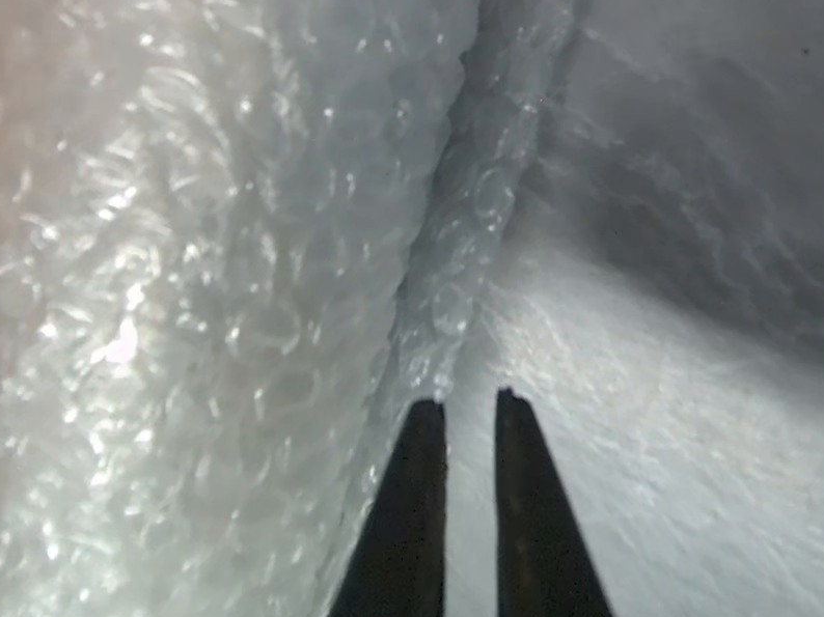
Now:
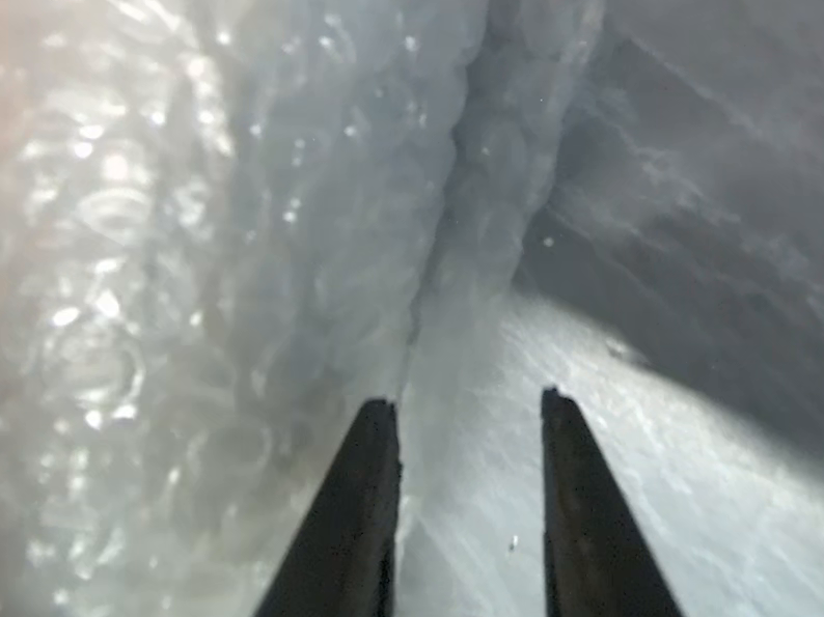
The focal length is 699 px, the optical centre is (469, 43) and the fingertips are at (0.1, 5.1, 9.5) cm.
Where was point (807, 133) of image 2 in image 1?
[675, 63]
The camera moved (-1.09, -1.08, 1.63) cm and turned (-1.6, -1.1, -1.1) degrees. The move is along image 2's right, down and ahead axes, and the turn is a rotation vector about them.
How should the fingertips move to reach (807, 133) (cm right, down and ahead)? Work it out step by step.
Same point in image 1: (675, 63)
Lens distortion: small
Corrected for the turn = (675, 63) rotated by (1.6, 1.1, 1.1) degrees = (689, 48)
Disparity in x = 689 − 807 = -118 px
Pixels from centre = 689 − 469 = 220 px
Depth = (focal length × move right − pixels from centre × move ahead) ÷ disparity = (699 × (-1.09) − 220 × 1.63) ÷ (-118) = (-761.91 − 358.6) ÷ (-118) = -1120.51 ÷ (-118) = 9.5 cm
Right of the camera = (x − centre x) × depth ÷ focal length = (807 − 469) × 9.5 ÷ 699 = 4.6 cm
Down from the camera = (y − centre y) × depth ÷ focal length = (133 − 43) × 9.5 ÷ 699 = 1.2 cm
From the fingertips = (right, down, depth) − fingertips = (4.6, 1.2, 9.5) − (0.1, 5.1, 9.5) = (4.5, -3.9, 0.0) cm
Between the fingers? no
